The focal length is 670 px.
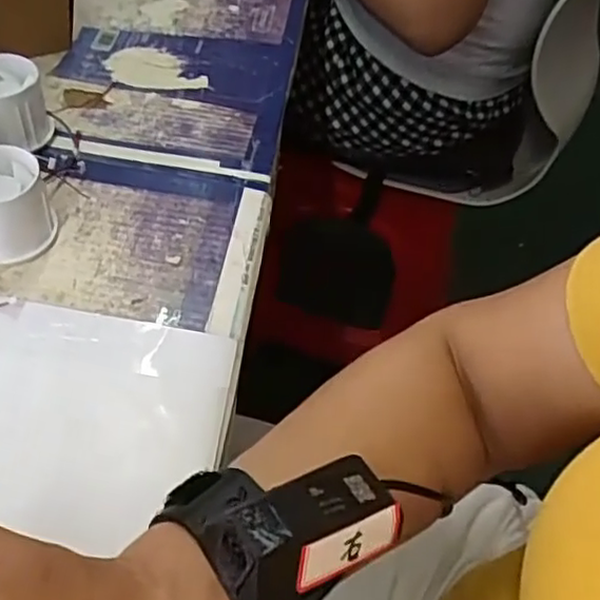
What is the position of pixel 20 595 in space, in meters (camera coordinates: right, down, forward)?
(-0.078, 0.082, 0.186)

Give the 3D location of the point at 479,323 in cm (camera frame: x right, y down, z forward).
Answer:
(8.3, 1.0, 33.4)

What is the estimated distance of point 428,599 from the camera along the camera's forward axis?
42.8 cm

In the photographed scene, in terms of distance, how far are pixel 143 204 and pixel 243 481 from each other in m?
0.23

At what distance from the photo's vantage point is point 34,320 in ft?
1.20

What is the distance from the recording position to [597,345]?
0.890 feet

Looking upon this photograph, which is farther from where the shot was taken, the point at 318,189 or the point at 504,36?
the point at 318,189

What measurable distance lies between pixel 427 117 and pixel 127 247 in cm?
48.2

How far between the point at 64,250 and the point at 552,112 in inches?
23.74

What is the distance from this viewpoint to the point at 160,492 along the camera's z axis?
340 millimetres

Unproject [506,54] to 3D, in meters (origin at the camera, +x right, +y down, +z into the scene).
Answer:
(0.220, -0.265, 0.733)

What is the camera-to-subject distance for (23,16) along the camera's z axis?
0.49 metres

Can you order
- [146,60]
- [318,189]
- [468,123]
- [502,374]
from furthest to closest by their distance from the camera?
[318,189] → [468,123] → [146,60] → [502,374]

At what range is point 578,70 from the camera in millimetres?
756

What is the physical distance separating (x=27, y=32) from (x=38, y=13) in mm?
17

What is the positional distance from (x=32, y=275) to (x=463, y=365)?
0.24 metres

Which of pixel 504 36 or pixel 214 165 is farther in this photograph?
pixel 504 36

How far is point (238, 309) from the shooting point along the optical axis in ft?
1.30

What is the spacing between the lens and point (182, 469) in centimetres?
34.7

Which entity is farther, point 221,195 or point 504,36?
point 504,36

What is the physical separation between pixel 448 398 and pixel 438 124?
539 mm

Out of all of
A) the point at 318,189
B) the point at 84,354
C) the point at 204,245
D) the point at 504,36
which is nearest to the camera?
the point at 84,354

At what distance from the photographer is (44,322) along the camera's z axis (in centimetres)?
36.5
